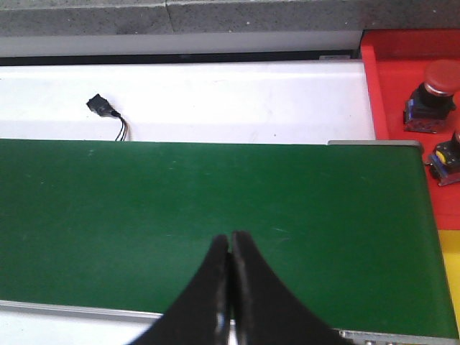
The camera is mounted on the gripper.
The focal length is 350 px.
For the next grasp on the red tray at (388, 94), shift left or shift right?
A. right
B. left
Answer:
A
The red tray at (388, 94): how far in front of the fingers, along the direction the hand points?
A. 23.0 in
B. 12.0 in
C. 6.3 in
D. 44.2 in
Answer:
B
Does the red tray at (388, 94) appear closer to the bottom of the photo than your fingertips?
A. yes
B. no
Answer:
B
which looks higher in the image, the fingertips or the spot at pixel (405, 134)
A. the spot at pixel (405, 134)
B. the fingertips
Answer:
A
